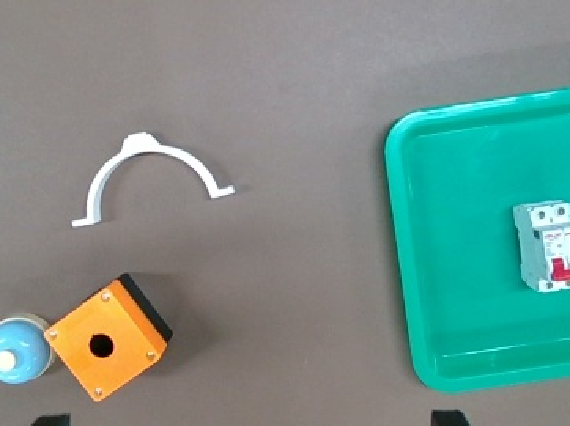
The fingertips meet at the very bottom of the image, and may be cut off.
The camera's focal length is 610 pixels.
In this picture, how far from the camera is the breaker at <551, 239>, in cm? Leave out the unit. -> 51.1
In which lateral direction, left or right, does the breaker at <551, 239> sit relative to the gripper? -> right
